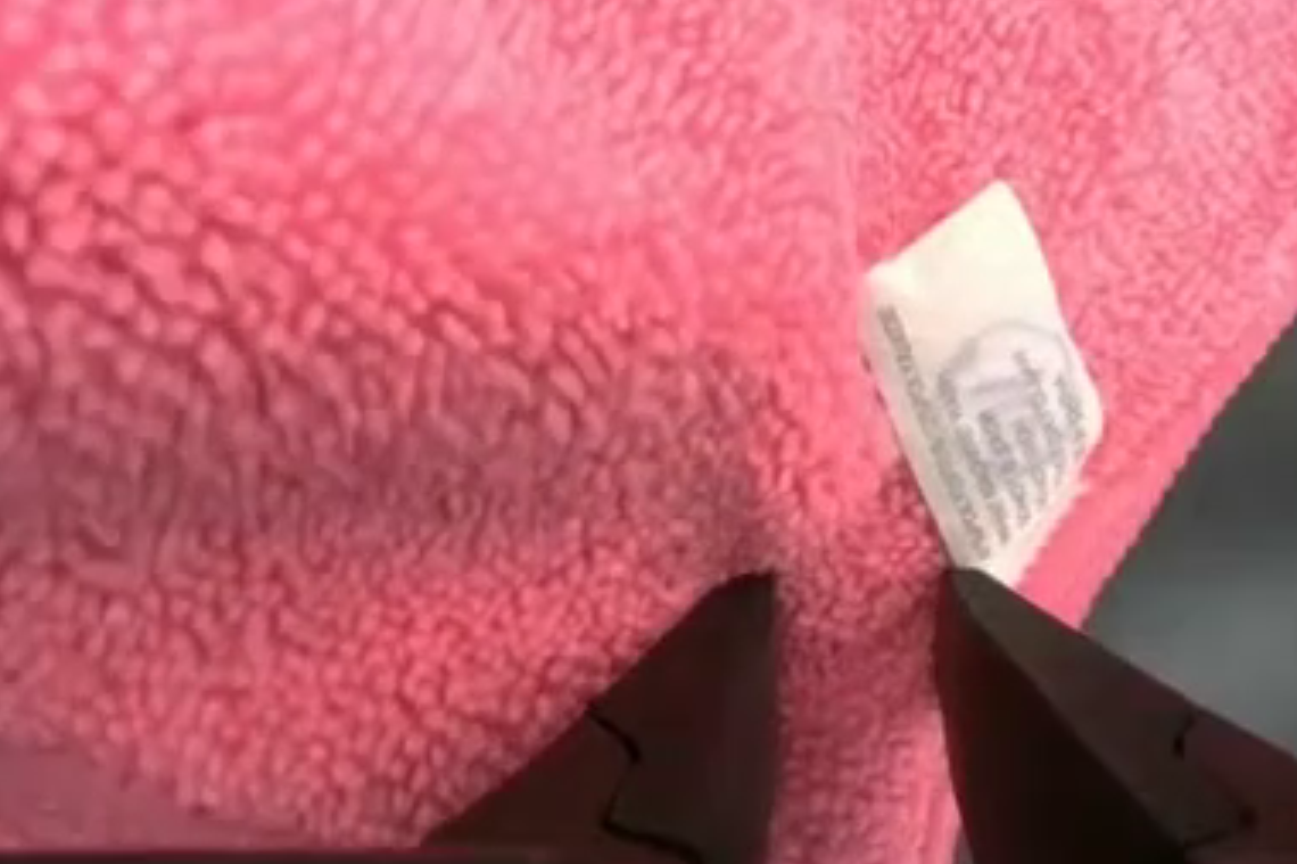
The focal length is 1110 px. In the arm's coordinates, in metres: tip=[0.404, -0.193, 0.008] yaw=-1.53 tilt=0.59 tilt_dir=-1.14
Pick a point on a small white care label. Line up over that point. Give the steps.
Small white care label: pixel (984, 377)
Spot straight below the gripper: (858, 626)
Gap right in the image ≈ 0.014 m
Gap up in the image ≈ 0.023 m
Image right, in the arm's axes = (cos(yaw), sin(yaw)) = (cos(-1.53), sin(-1.53)) = (0.041, -0.999)
Image up, in the arm's axes = (-sin(yaw), cos(yaw)) = (0.999, 0.041)
Move = gap right * image right + gap up * image up = 0.014 * (0.041, -0.999) + 0.023 * (0.999, 0.041) = (0.024, -0.013) m
Target = tip + move = (0.404, -0.193) + (0.024, -0.013) = (0.428, -0.206) m
Length of the move = sqrt(0.024^2 + (-0.013)^2) = 0.027 m
Lined up before moving (within 0.02 m)? 0.027 >= 0.02, so no
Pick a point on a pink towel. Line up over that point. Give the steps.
Pink towel: pixel (305, 322)
Spot straight below the gripper: (858, 626)
Gap right in the image ≈ -0.051 m
Gap up in the image ≈ 0.031 m
Image right, in the arm's axes = (cos(yaw), sin(yaw)) = (cos(-1.53), sin(-1.53)) = (0.041, -0.999)
Image up, in the arm's axes = (-sin(yaw), cos(yaw)) = (0.999, 0.041)
Move = gap right * image right + gap up * image up = -0.051 * (0.041, -0.999) + 0.031 * (0.999, 0.041) = (0.029, 0.052) m
Target = tip + move = (0.404, -0.193) + (0.029, 0.052) = (0.433, -0.141) m
Length of the move = sqrt(0.029^2 + 0.052^2) = 0.060 m
Lined up before moving (within 0.02 m)? 0.060 >= 0.02, so no
